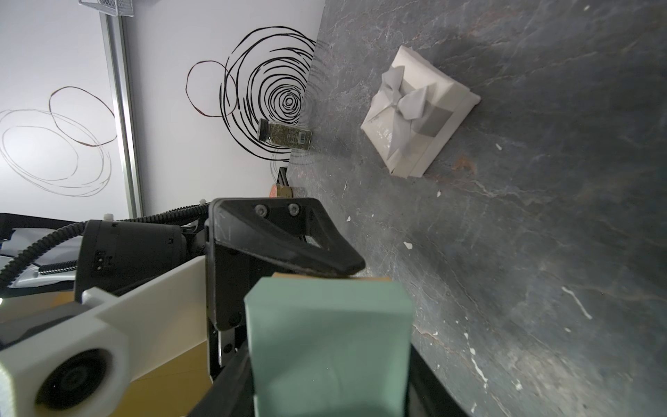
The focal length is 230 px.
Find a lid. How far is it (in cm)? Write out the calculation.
Position in the image: (328, 343)
Edge pixels: (248, 347), (410, 347)
Size in pixels = 410 - 248 = 162 px
Actual size: about 4.8 cm
Distance from the camera = focal length * actual size / size in pixels = 230 * 4.8 / 162 = 6.8 cm
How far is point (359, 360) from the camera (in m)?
0.07
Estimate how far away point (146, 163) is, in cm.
60.4
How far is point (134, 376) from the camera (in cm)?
11.5
